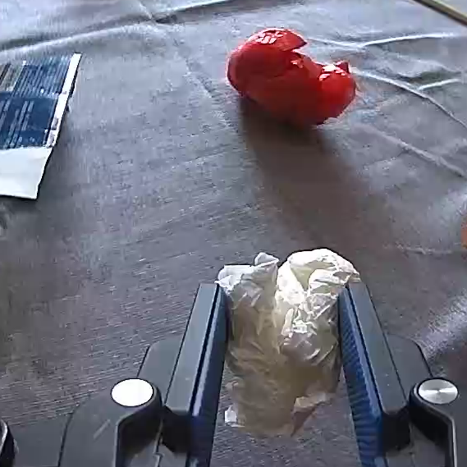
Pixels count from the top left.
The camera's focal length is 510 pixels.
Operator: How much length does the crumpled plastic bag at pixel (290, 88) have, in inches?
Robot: 3 in
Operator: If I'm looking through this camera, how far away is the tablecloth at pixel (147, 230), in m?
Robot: 0.26 m
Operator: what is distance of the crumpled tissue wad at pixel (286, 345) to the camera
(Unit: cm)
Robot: 11 cm
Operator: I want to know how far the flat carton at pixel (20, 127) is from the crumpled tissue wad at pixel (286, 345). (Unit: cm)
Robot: 20 cm
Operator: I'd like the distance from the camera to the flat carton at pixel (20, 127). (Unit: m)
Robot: 0.25 m
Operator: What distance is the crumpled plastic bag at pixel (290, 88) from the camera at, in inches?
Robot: 12 in
